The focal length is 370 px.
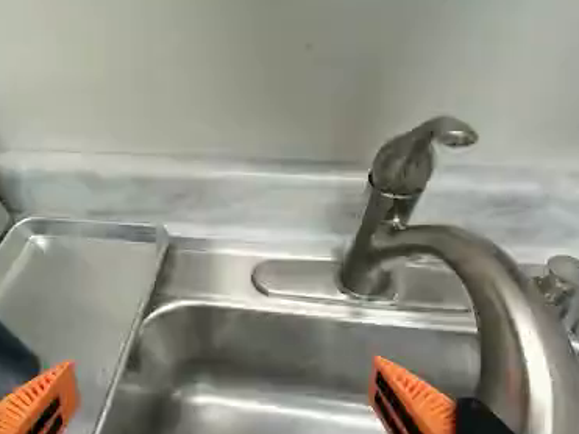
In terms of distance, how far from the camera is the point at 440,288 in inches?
18.46

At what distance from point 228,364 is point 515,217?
40.6cm

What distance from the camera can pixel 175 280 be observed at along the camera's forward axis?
46.0cm

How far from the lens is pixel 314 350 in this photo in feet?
1.581

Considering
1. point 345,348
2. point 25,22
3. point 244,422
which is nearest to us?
point 25,22

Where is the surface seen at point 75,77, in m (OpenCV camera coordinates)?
(-0.237, -0.156, 0.412)

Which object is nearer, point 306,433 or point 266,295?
point 266,295

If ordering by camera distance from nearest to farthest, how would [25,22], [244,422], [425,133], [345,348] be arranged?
[425,133] < [25,22] < [345,348] < [244,422]

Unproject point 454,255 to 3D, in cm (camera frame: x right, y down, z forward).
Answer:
(10.2, 2.6, 25.7)

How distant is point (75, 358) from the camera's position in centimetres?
37.3

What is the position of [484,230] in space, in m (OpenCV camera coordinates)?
(0.232, 0.021, 0.508)

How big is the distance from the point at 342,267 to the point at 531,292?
9.48 inches

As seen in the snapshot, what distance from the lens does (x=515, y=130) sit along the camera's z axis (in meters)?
0.450

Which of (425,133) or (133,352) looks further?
(133,352)

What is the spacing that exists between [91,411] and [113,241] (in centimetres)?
24.0

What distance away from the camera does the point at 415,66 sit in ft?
1.330

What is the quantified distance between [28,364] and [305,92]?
1.360 feet

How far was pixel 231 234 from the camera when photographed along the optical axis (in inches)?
20.43

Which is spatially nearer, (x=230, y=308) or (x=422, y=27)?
(x=422, y=27)

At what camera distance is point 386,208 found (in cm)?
35.6

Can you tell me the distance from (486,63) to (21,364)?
1.769 ft

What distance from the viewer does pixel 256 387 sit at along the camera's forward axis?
535mm

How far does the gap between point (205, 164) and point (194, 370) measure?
29.9cm
